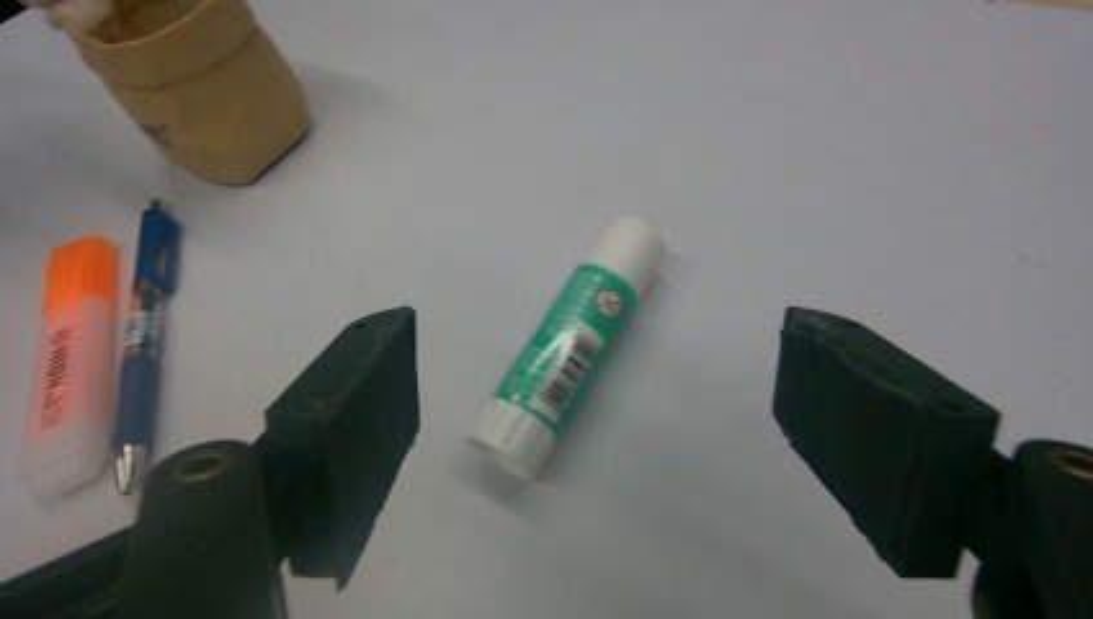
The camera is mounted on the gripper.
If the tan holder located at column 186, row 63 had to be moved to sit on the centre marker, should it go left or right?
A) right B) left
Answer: A
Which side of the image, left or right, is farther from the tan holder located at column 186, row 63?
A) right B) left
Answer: A
